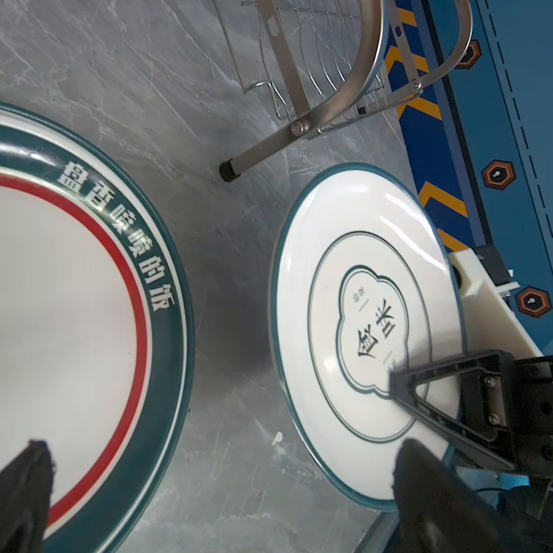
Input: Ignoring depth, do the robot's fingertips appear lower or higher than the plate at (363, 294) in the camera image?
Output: Lower.
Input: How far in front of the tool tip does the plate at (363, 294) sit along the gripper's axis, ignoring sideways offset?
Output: Roughly 13.4cm.
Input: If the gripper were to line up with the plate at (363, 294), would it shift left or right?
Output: Right.
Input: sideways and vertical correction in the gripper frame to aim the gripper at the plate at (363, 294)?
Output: 8.3cm right / 4.3cm down.
